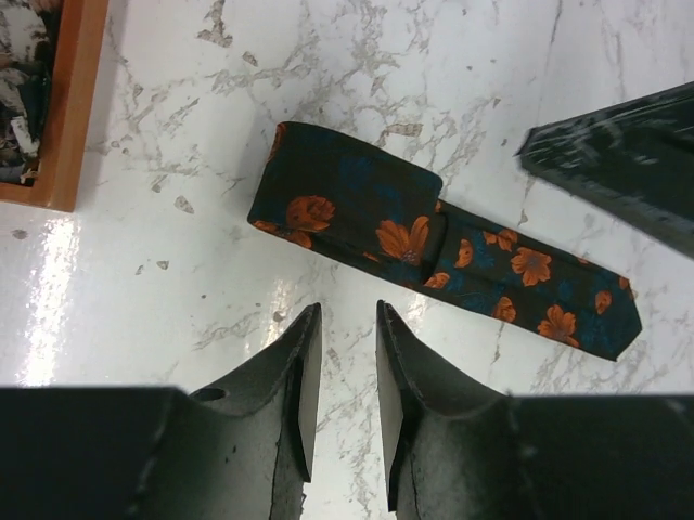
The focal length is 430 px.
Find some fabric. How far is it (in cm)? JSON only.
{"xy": [336, 195], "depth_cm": 20.0}
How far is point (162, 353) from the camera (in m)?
0.229
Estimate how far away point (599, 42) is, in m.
0.353
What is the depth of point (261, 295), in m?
0.249
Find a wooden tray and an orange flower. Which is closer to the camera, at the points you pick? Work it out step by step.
Wooden tray: pixel (82, 18), depth ~ 16.5 cm
Orange flower: pixel (531, 264), depth ~ 32.1 cm
Depths: 16.5 < 32.1
Closer: wooden tray
